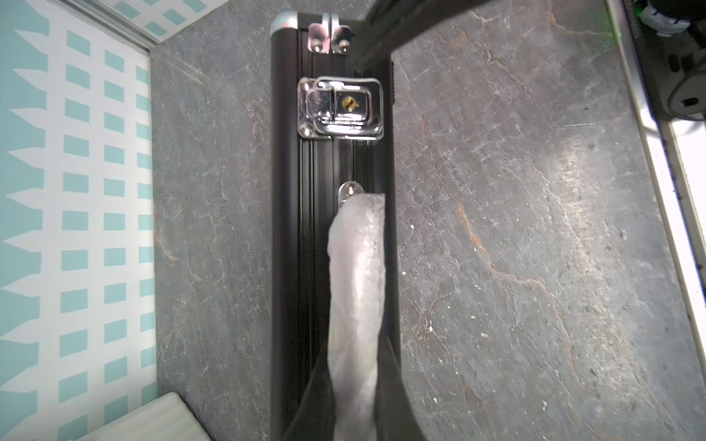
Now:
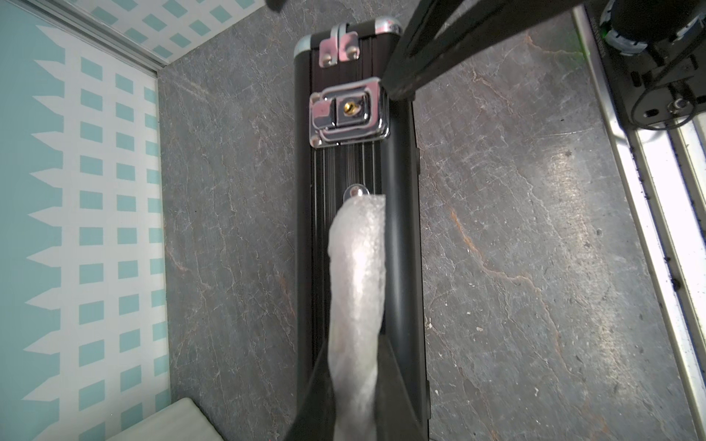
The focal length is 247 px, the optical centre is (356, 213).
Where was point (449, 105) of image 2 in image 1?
[459, 90]
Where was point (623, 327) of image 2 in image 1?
[645, 340]
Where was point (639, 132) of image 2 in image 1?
[673, 124]
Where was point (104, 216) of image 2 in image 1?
[89, 200]
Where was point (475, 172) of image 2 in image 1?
[486, 164]
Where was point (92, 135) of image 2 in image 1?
[78, 114]
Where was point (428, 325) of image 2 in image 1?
[428, 328]
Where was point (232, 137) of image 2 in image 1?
[225, 121]
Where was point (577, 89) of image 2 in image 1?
[604, 74]
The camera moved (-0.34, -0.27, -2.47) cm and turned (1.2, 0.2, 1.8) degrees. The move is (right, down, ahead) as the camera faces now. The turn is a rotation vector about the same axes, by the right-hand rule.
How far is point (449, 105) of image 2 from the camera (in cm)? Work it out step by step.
In image 1: (459, 90)
Lens distortion: small, but non-square pixels can throw off triangulation
Estimated depth ≈ 31.6 cm
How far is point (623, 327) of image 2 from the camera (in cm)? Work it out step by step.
In image 1: (645, 340)
Lens distortion: small, but non-square pixels can throw off triangulation
Estimated depth ≈ 24.1 cm
